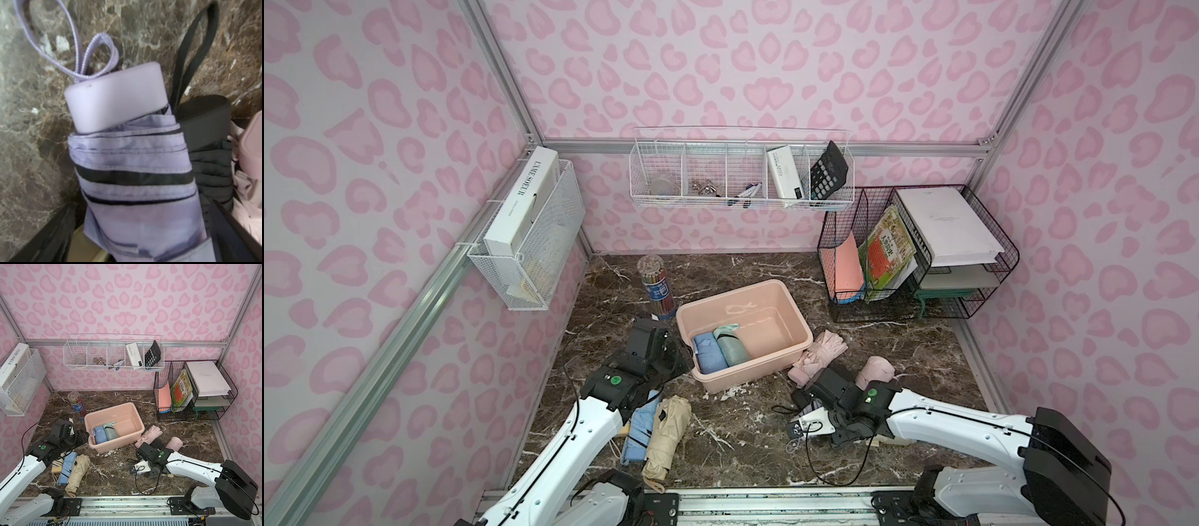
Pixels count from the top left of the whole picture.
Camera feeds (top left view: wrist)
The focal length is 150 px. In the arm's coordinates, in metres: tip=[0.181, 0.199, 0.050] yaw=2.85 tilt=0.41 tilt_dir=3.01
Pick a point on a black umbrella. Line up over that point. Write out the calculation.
Black umbrella: pixel (209, 129)
Where the gripper would land: (142, 214)
Offset right in the picture ≈ 0.052 m
Offset up in the picture ≈ 0.041 m
Picture right, in the arm's axes = (cos(yaw), sin(yaw)) = (cos(2.85), sin(2.85)) = (-0.958, 0.287)
Picture up, in the arm's axes = (-sin(yaw), cos(yaw)) = (-0.287, -0.958)
Move = offset right × picture right + offset up × picture up = 0.052 × (-0.958, 0.287) + 0.041 × (-0.287, -0.958) = (-0.062, -0.024) m
New position = tip + move = (0.181, 0.199) + (-0.062, -0.024) = (0.119, 0.175) m
Length of the move = √((-0.062)² + (-0.024)²) = 0.066 m
Lined up already (within 0.02 m)? 0.066 ≥ 0.02, so no
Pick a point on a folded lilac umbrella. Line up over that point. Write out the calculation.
Folded lilac umbrella: pixel (134, 172)
Where the gripper would land: (142, 214)
Offset right in the picture ≈ -0.006 m
Offset up in the picture ≈ 0.033 m
Picture right, in the arm's axes = (cos(yaw), sin(yaw)) = (cos(2.85), sin(2.85)) = (-0.958, 0.287)
Picture up, in the arm's axes = (-sin(yaw), cos(yaw)) = (-0.287, -0.958)
Move = offset right × picture right + offset up × picture up = -0.006 × (-0.958, 0.287) + 0.033 × (-0.287, -0.958) = (-0.004, -0.033) m
New position = tip + move = (0.181, 0.199) + (-0.004, -0.033) = (0.177, 0.166) m
Length of the move = √((-0.004)² + (-0.033)²) = 0.033 m
Lined up already (within 0.02 m)? 0.033 ≥ 0.02, so no
